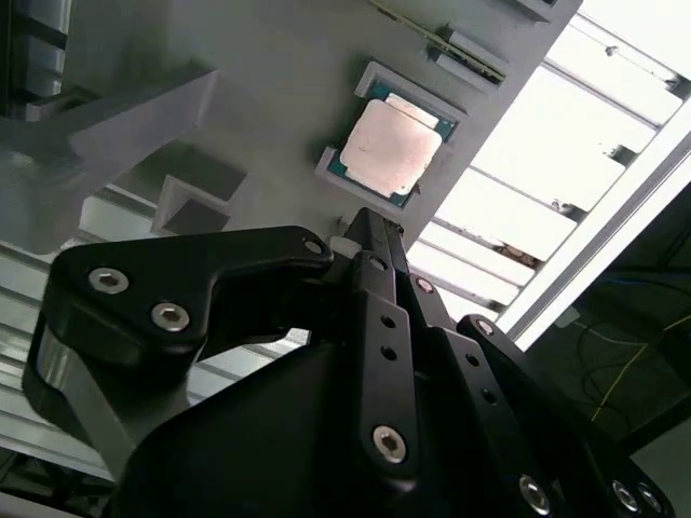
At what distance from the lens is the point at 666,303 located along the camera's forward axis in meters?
1.197

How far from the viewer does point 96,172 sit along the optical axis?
13.6 cm

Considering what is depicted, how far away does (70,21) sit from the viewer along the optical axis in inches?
8.45

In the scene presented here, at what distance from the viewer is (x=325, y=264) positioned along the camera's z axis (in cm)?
11.6

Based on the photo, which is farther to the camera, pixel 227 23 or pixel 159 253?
pixel 227 23

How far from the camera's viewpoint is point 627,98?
0.221 m

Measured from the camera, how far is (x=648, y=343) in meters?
1.269

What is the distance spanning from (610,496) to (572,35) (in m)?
0.211

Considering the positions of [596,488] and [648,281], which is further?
[648,281]

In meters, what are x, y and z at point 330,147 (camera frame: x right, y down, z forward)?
(-0.007, -0.057, 0.226)

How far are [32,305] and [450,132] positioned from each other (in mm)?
327

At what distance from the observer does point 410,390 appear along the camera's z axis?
0.078 meters

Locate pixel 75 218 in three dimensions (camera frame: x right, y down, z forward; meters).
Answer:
(-0.078, -0.011, 0.123)

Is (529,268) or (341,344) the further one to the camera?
(529,268)

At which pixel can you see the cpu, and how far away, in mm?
(391, 149), 221 mm

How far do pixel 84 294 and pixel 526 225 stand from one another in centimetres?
24.8

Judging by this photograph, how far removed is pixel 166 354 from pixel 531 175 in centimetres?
23.2

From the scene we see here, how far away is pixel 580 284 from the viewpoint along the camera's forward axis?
27.8 cm
